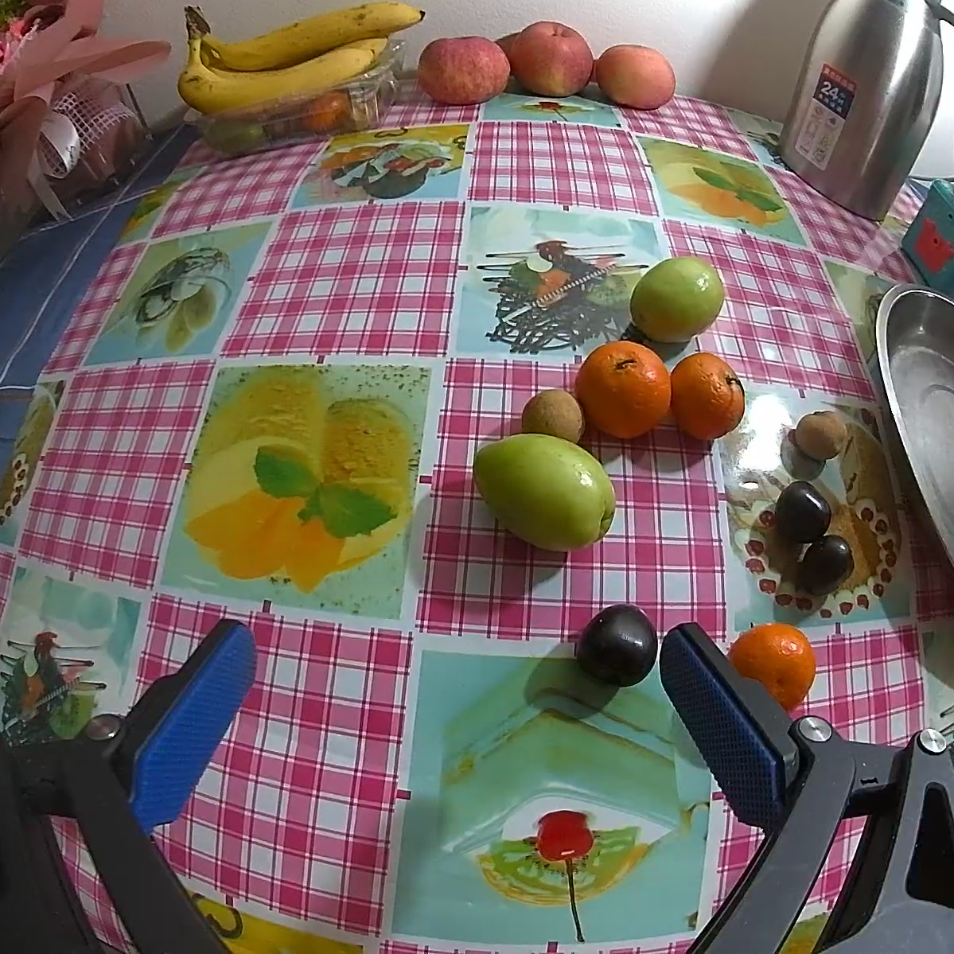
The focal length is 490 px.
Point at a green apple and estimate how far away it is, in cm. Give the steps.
Position in the image: (545, 488)
Opposite edges: (516, 435), (578, 547)
Span in pixels = sqrt((578 - 516)^2 + (547 - 435)^2) = 128 px
Real span ≈ 4.5 cm
Distance = focal length * real span / span in pixels = 490 * 4.5 / 128 = 17.2 cm
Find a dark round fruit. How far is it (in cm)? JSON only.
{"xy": [615, 650], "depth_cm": 15.0}
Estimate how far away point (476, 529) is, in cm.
19.3
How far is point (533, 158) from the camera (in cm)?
28.7
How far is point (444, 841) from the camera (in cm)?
14.1
